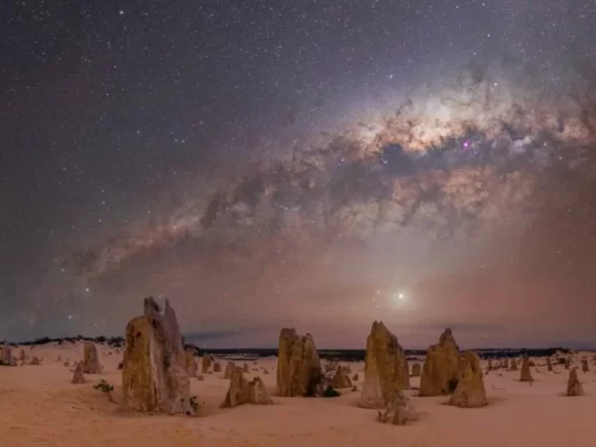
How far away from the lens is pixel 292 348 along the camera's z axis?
26962 millimetres

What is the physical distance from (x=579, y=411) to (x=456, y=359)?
6.28m

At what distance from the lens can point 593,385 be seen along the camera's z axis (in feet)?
106

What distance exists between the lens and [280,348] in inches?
1077

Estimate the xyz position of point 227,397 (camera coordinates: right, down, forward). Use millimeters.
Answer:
(-2554, 6377, 23029)

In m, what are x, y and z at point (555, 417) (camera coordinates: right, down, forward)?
(8.83, 6.68, 20.66)

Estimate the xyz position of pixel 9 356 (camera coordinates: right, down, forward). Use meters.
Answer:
(-17.31, 8.03, 39.02)

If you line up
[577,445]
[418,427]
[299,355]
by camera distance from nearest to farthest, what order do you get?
[577,445]
[418,427]
[299,355]

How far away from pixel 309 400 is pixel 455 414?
6.23 m

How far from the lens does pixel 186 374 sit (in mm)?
20908

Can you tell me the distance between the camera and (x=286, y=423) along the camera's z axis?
63.8ft

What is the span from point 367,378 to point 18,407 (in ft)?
39.8

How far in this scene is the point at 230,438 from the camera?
16.8m

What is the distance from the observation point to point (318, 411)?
22212 mm

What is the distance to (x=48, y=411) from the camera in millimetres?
18817

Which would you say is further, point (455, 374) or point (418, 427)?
point (455, 374)

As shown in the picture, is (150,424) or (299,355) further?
(299,355)

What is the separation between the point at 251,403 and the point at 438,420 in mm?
6768

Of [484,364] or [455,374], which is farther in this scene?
[484,364]

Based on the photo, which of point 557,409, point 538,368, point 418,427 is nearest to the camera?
point 418,427

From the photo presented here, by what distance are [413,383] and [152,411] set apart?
2111 cm

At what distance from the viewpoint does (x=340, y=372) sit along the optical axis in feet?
105

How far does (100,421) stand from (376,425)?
322 inches
